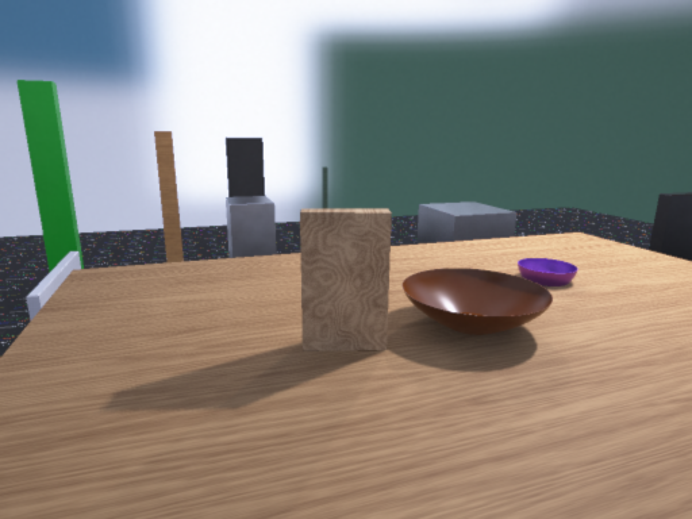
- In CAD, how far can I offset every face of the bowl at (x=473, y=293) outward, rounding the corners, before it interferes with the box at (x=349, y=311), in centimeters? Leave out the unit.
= 5
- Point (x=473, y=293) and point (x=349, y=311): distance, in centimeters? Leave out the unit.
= 31
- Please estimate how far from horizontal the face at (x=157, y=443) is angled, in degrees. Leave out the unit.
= 0
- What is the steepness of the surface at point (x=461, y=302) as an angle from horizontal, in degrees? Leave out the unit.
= 32
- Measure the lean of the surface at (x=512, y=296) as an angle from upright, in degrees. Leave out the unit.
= 51
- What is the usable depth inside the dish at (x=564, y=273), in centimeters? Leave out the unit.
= 3
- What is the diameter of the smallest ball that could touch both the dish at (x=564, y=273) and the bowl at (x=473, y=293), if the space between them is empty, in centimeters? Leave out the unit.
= 17
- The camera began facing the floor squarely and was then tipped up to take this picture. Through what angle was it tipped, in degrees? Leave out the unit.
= 74
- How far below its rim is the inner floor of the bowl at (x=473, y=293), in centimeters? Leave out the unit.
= 6
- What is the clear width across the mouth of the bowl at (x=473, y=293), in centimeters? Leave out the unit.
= 25
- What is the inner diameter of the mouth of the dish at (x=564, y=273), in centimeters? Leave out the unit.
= 13
